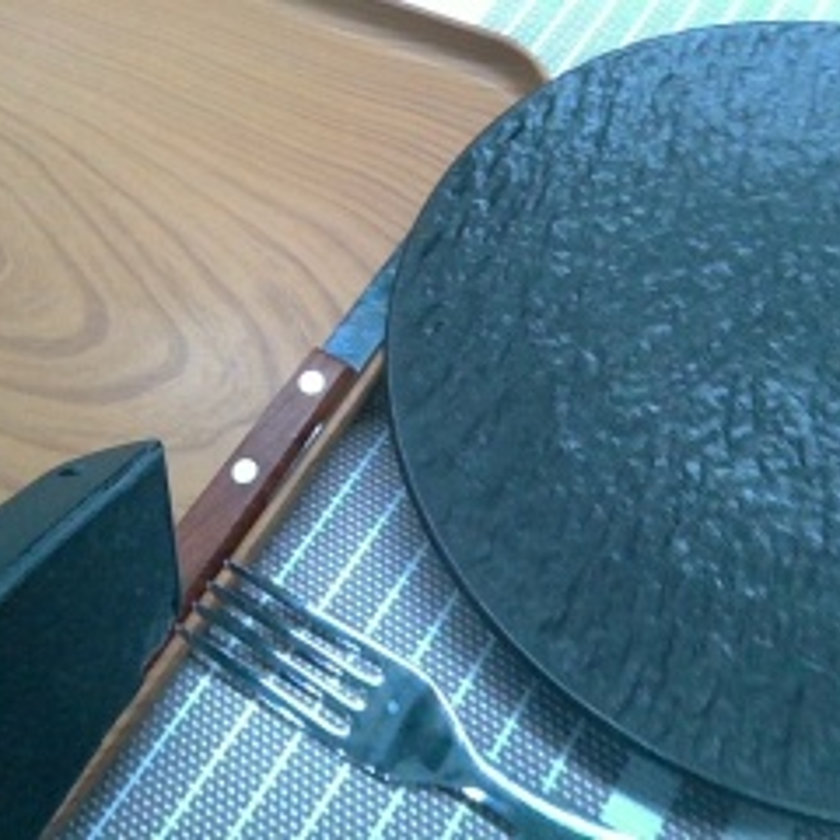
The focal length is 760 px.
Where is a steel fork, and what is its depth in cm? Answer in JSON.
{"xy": [295, 659], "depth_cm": 17.3}
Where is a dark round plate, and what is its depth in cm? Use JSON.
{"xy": [803, 253], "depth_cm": 20.0}
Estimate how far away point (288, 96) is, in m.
0.25
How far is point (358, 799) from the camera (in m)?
0.16
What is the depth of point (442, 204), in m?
0.20
